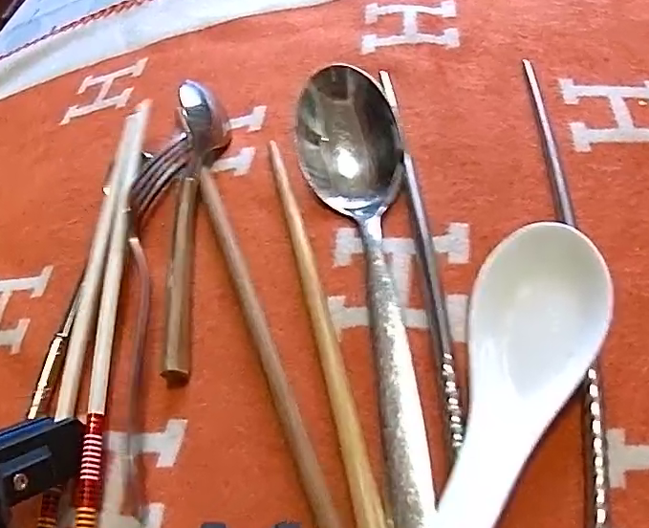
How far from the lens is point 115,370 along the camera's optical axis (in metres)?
0.196

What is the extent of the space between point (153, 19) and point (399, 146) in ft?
0.744

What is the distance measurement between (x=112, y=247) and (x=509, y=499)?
16.8cm

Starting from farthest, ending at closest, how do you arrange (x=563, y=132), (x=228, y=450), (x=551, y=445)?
(x=563, y=132) → (x=228, y=450) → (x=551, y=445)

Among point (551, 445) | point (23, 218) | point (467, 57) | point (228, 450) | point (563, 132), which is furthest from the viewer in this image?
point (23, 218)

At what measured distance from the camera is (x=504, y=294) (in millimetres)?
164

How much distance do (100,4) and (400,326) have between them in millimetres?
379

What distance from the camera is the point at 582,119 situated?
0.686ft

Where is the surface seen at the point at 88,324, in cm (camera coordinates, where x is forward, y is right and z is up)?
(20.1, -8.6, -2.0)

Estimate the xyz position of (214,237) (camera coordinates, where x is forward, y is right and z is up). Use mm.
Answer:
(220, -41, 10)

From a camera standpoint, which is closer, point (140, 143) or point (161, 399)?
point (161, 399)

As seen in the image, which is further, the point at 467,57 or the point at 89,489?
the point at 467,57

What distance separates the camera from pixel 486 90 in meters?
0.230

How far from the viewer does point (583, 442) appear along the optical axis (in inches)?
5.64

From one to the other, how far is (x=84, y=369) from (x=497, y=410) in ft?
0.463

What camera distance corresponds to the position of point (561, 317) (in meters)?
0.155

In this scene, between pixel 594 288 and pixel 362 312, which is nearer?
pixel 594 288

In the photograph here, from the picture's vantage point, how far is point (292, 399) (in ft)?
0.552

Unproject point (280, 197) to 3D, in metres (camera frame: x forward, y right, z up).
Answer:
(0.219, -0.016, 0.025)

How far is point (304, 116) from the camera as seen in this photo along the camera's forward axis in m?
0.218

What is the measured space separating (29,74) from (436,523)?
391 mm

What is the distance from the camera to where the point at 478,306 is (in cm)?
16.4

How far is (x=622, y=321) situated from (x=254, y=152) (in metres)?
0.156
